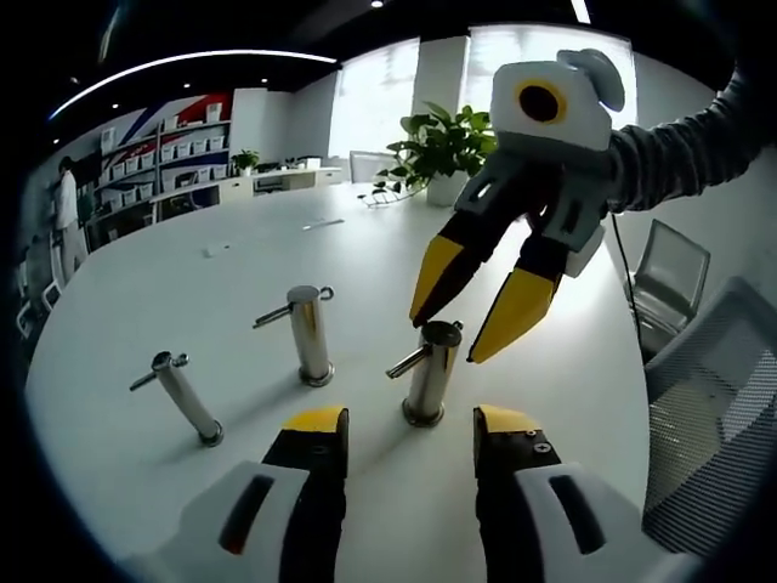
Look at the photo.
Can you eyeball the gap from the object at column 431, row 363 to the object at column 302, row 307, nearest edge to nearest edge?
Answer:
4.3 cm
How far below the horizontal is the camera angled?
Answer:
29 deg
